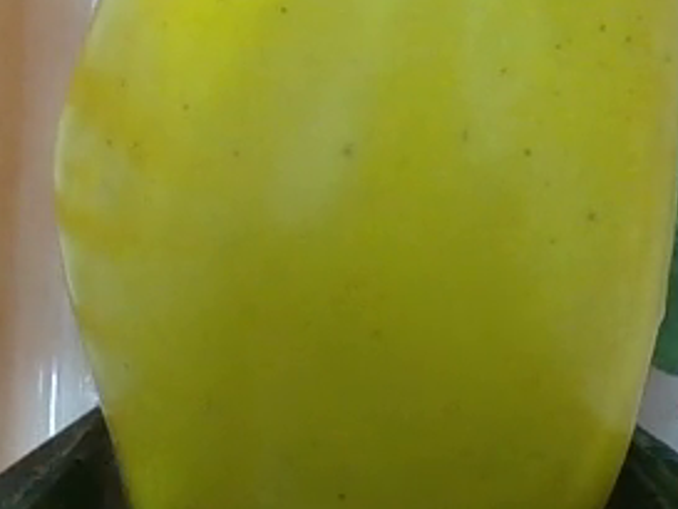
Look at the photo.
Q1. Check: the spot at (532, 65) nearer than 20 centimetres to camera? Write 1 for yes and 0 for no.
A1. 1

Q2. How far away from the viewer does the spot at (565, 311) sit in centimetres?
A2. Roughly 9.7 centimetres from the viewpoint.

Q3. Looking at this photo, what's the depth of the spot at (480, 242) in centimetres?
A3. Maybe 9.4 centimetres.

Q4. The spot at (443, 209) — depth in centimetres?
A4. 9.2 centimetres.

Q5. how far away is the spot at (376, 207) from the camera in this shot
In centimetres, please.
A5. I'd say 9.2 centimetres.

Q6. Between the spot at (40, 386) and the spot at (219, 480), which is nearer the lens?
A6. Pretty sure it's the spot at (219, 480).

